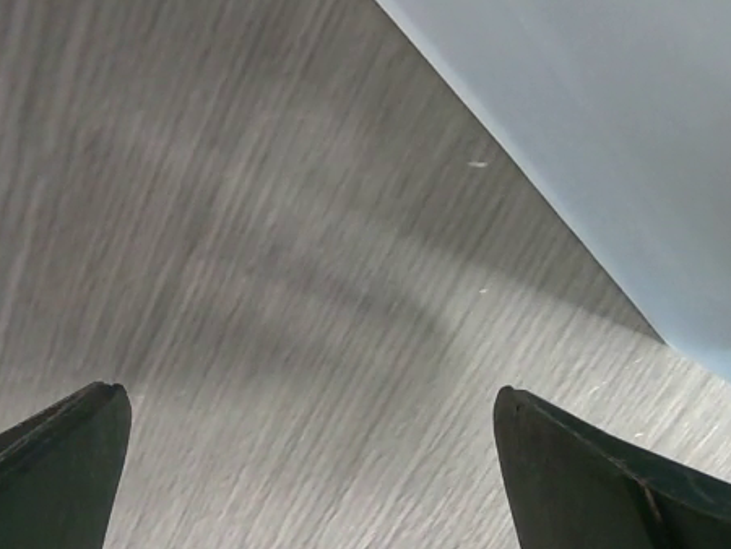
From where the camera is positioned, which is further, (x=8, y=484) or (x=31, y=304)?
(x=31, y=304)

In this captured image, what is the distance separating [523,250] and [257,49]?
0.267 feet

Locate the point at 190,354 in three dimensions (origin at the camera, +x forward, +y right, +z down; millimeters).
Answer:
(155, -43, 20)

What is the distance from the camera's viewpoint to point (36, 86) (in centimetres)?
12.9

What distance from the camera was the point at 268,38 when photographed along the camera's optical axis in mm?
136

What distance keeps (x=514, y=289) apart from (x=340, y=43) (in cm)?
7.6

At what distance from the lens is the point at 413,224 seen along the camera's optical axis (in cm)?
15.8

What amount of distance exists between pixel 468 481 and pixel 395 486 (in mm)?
23

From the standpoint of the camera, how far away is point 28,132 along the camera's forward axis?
131 mm

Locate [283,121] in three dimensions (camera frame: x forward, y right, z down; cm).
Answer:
(14.3, -1.8, -3.4)

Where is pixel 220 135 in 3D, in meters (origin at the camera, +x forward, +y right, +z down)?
(0.140, -0.032, -0.030)

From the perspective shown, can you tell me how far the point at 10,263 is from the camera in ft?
0.45

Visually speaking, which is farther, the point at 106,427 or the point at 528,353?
the point at 528,353

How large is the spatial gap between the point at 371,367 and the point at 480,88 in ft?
0.24

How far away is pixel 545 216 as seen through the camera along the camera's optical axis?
0.541ft

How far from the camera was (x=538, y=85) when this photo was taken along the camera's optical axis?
15.3 centimetres

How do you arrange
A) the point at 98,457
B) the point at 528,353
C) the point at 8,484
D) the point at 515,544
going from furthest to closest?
the point at 515,544, the point at 528,353, the point at 98,457, the point at 8,484

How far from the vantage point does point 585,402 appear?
7.40 inches

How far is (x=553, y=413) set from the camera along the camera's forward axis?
0.12 meters

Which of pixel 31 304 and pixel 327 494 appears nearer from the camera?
pixel 31 304

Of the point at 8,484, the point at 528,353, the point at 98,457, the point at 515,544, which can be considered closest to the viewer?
the point at 8,484

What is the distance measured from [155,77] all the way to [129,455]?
9.4cm

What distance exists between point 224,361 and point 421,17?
0.09m
